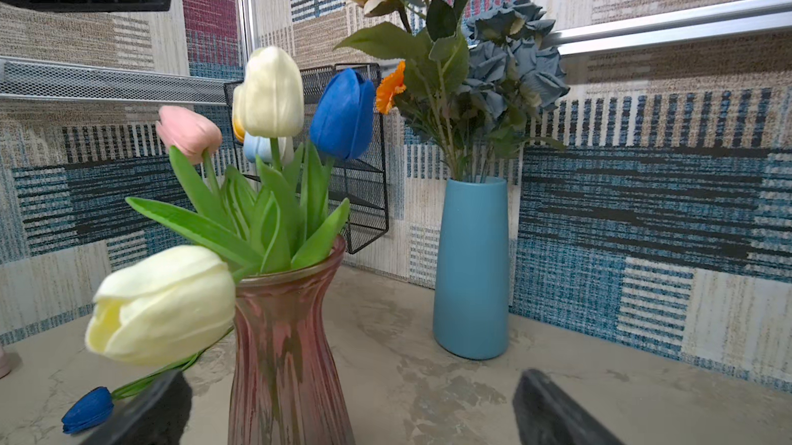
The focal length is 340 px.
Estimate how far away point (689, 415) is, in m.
0.35
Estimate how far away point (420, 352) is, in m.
0.47
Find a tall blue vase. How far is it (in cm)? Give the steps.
Position in the image: (473, 246)
Edges: (469, 358), (474, 183)
Size in the image = sqrt((474 - 469)**2 + (358 - 183)**2) = 175 px
Physical size ~ 21.1 cm
Depth = focal length * physical size / size in the image = 340 * 21.1 / 175 = 41.0 cm
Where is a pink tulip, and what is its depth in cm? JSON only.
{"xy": [183, 128], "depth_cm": 22.7}
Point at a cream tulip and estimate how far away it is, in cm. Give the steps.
Position in the image: (166, 300)
Edges: (137, 262), (180, 358)
Size in the image = sqrt((180 - 137)**2 + (358 - 262)**2) = 105 px
Physical size ~ 3.1 cm
Depth = focal length * physical size / size in the image = 340 * 3.1 / 105 = 10.0 cm
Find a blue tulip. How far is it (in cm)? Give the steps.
Position in the image: (342, 128)
Edges: (318, 104), (373, 122)
Size in the image = sqrt((373 - 318)**2 + (122 - 104)**2) = 58 px
Physical size ~ 3.0 cm
Depth = focal length * physical size / size in the image = 340 * 3.0 / 58 = 17.6 cm
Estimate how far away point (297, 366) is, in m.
0.21
